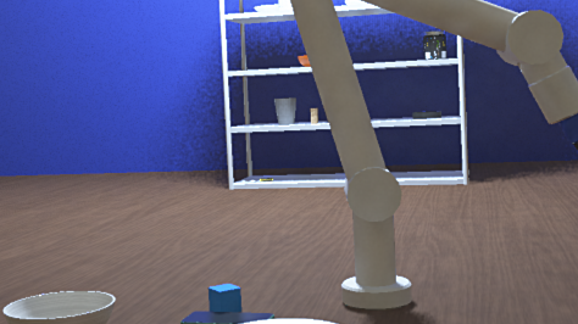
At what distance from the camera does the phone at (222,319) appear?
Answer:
138 centimetres
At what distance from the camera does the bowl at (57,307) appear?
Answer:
137 centimetres
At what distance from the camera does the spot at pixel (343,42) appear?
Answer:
142 centimetres
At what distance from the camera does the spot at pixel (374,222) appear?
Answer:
143 centimetres
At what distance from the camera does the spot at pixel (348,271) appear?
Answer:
173 centimetres
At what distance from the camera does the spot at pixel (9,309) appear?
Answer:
130 centimetres
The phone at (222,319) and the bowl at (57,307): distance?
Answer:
27 centimetres
